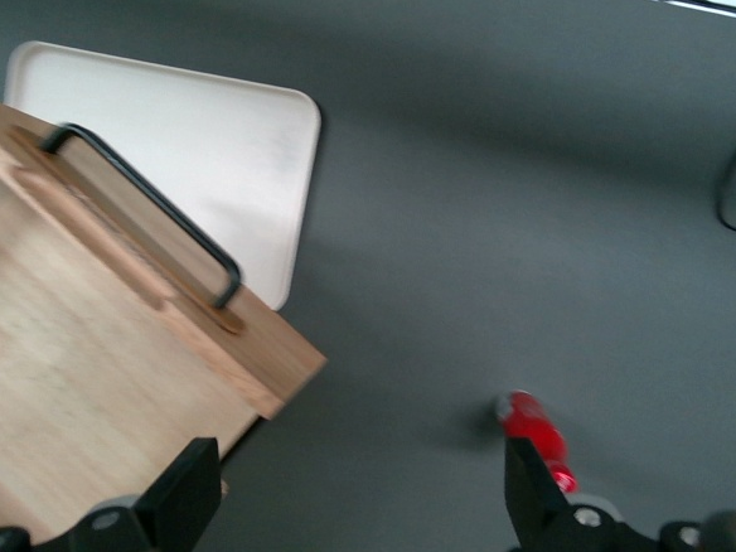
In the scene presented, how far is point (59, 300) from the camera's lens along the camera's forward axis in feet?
1.311

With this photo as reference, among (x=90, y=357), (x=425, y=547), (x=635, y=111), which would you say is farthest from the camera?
(x=425, y=547)

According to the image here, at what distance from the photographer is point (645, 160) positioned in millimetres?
543

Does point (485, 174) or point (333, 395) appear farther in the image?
point (333, 395)

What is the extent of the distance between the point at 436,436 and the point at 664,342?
293 millimetres

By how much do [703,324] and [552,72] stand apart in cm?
34.3

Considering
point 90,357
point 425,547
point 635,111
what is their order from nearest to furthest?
point 90,357 → point 635,111 → point 425,547

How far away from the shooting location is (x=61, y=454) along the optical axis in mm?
408

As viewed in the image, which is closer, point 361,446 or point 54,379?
point 54,379

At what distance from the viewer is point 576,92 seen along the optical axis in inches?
21.45

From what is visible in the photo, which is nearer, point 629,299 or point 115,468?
point 115,468

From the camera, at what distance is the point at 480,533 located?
592 mm

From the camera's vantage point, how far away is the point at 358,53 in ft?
1.856

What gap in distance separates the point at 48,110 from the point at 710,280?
819 millimetres

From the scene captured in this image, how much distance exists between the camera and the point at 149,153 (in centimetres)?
59.9

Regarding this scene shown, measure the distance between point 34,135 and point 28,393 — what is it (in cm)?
21.0

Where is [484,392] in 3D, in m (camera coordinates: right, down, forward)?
(0.141, 0.141, 0.579)

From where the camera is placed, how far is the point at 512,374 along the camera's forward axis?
1.884 ft

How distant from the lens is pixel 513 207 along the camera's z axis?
1.840ft

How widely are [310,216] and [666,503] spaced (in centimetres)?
55.3

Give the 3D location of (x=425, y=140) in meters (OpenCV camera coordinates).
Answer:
(0.067, -0.158, 0.565)

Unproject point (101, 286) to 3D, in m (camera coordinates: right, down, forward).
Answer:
(-0.213, 0.009, 0.396)

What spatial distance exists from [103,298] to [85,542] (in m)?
0.341
